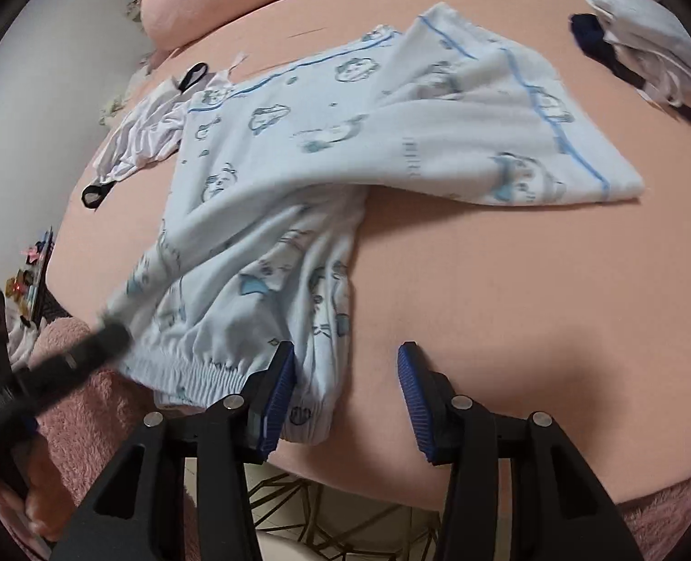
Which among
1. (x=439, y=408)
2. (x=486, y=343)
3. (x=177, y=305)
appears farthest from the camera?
(x=177, y=305)

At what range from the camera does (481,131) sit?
4.55 inches

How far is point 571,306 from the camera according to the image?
0.095 metres

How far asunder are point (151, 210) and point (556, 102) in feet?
1.172

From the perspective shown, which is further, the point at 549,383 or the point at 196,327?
the point at 196,327

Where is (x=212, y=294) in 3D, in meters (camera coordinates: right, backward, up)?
(-0.064, -0.125, -0.006)

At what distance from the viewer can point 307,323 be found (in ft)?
0.395

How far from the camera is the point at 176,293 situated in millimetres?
131

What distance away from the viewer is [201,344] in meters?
0.116

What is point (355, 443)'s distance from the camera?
0.365 feet

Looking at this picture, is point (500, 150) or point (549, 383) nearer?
point (549, 383)

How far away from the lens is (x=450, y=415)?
2.73 inches

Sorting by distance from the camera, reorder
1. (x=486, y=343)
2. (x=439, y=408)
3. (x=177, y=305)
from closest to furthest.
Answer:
1. (x=439, y=408)
2. (x=486, y=343)
3. (x=177, y=305)

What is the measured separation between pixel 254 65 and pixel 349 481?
42.1cm

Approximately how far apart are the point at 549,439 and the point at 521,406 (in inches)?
1.74

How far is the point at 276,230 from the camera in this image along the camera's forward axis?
4.99 inches

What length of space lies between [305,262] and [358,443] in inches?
3.40

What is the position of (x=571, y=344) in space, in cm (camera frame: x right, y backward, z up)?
(9.8, -9.1, -2.7)

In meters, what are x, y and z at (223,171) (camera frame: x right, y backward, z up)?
(-0.094, -0.192, 0.084)

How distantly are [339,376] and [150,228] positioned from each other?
234mm

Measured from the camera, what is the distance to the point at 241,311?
0.114 meters

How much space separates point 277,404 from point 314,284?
0.200 ft

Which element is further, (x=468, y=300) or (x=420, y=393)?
(x=468, y=300)
